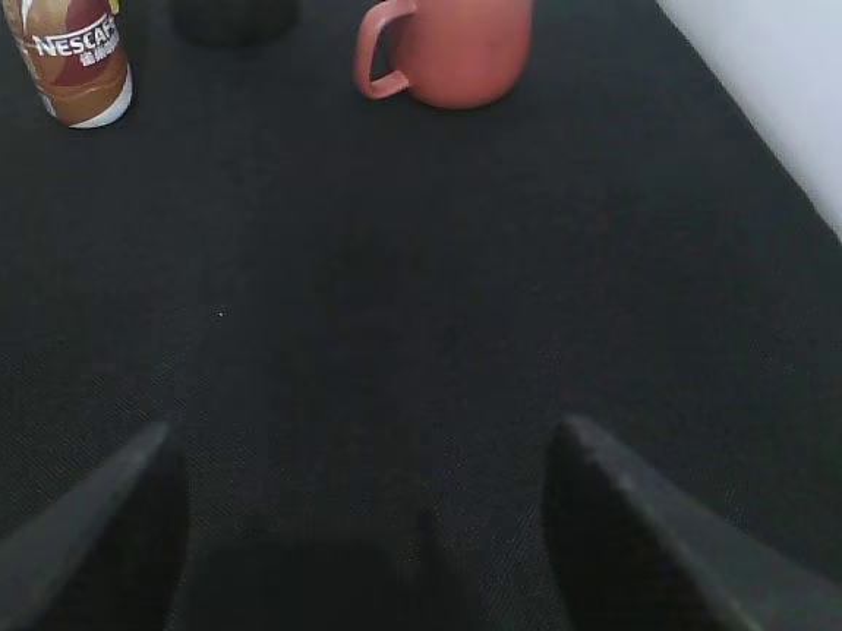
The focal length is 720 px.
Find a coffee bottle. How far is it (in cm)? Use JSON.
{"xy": [69, 43], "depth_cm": 35.5}
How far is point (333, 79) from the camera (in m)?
0.413
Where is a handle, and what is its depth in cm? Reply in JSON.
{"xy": [378, 88], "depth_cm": 39.8}
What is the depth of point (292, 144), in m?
0.380
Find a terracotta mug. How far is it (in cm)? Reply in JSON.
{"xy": [459, 51], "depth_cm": 37.7}
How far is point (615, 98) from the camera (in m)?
0.397
